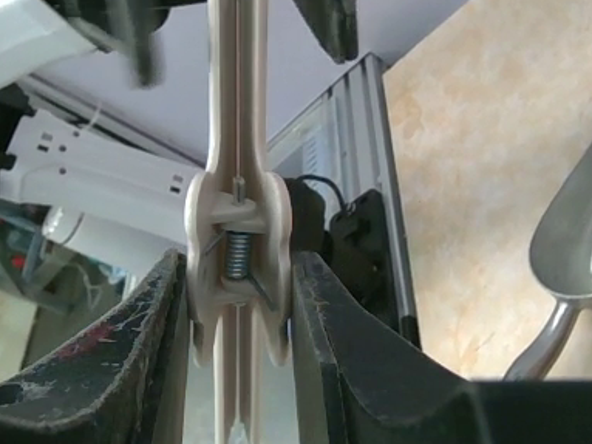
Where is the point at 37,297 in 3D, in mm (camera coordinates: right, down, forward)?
(-1472, 430, 3786)

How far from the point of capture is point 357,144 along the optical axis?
0.748 m

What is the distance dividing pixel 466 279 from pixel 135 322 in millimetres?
476

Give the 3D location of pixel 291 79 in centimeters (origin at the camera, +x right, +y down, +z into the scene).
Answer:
(-0.6, -18.2, 84.7)

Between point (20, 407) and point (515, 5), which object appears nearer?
point (20, 407)

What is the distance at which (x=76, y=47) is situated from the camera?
1.178 ft

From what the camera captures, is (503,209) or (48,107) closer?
(503,209)

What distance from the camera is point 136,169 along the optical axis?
0.514 m

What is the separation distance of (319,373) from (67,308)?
154.19 inches

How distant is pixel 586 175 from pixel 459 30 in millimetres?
284

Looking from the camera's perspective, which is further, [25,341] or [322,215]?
[25,341]

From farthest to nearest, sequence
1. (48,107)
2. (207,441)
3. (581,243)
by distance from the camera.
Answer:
(48,107)
(207,441)
(581,243)

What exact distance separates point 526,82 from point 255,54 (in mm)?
497

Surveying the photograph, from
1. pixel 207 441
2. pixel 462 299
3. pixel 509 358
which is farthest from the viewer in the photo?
pixel 207 441

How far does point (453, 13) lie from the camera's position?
30.26 inches

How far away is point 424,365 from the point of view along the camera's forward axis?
0.085 meters

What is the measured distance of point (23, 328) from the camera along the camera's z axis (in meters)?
4.260

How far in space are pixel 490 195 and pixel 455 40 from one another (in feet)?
0.673

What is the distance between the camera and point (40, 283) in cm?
380.2

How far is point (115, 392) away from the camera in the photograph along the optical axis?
74 mm

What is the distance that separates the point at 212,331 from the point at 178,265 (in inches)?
0.91

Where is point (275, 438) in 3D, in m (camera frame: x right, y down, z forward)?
(-0.020, 0.204, 0.650)

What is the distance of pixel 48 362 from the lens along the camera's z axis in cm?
8.5
